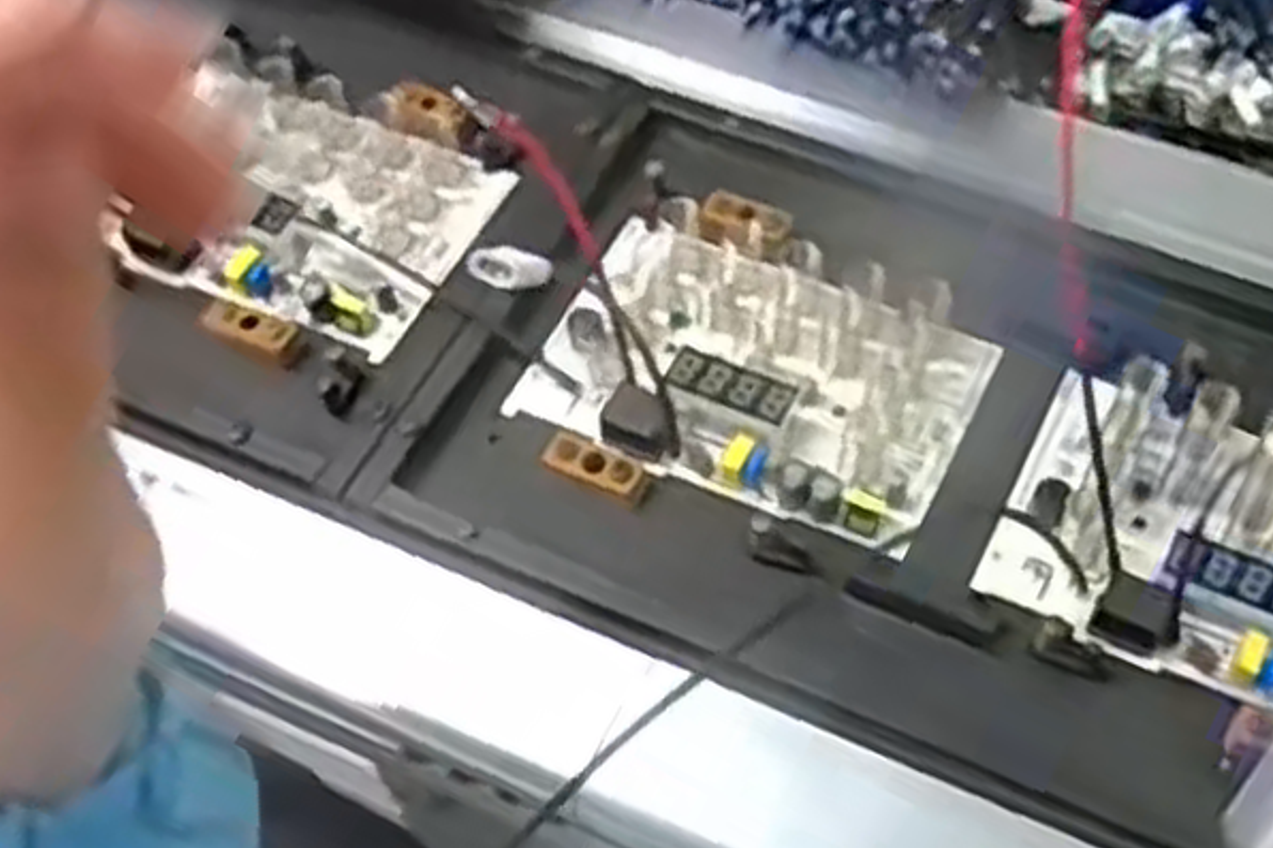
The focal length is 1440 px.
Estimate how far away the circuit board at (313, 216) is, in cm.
49.9
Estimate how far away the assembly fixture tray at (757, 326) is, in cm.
45.8
